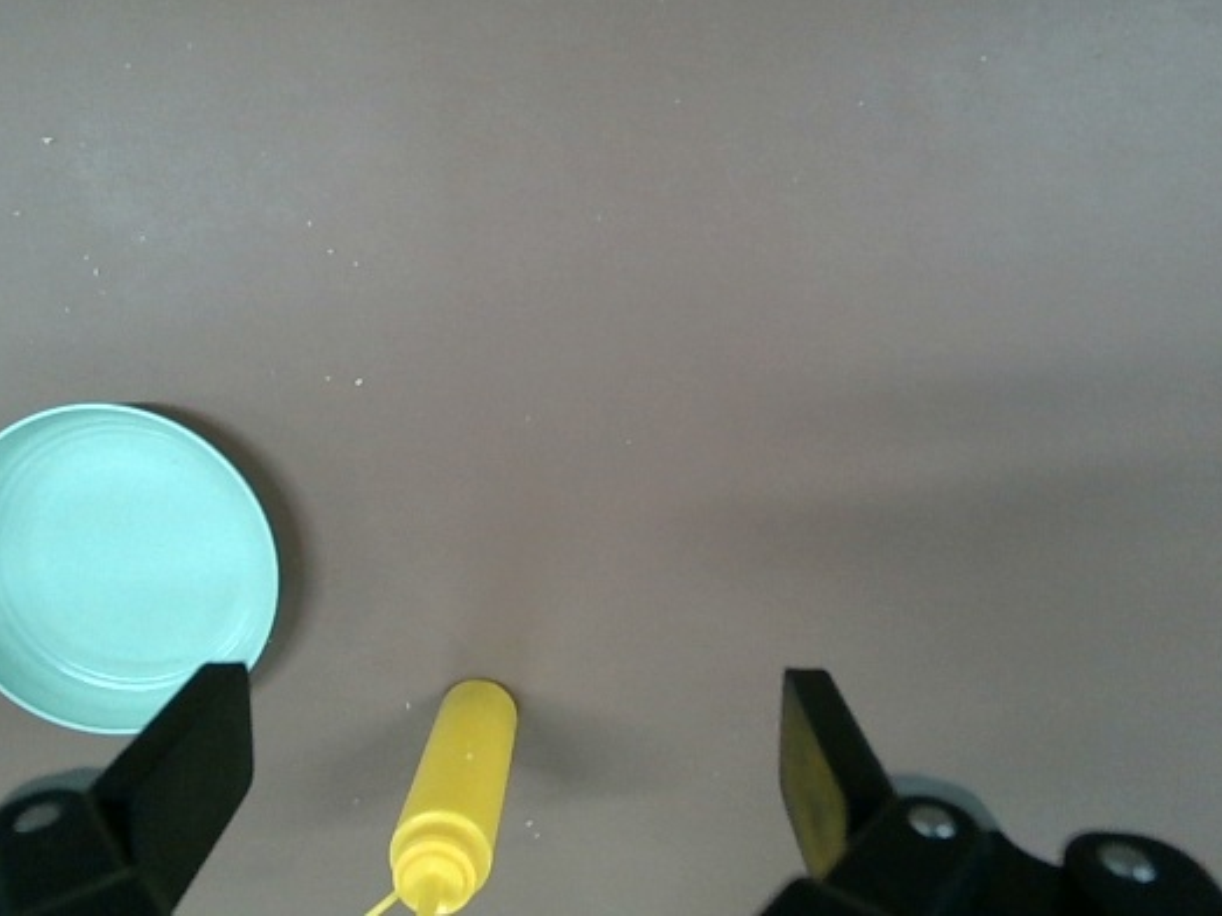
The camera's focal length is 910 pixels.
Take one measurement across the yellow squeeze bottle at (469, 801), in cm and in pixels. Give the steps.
Real size ~ 4.6 cm
Edges: (410, 790), (502, 807)
Size in pixels = sqrt((502 - 410)**2 + (807 - 790)**2) = 94 px
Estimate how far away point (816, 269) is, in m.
0.52
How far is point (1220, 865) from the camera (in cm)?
56.3
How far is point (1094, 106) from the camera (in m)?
0.51
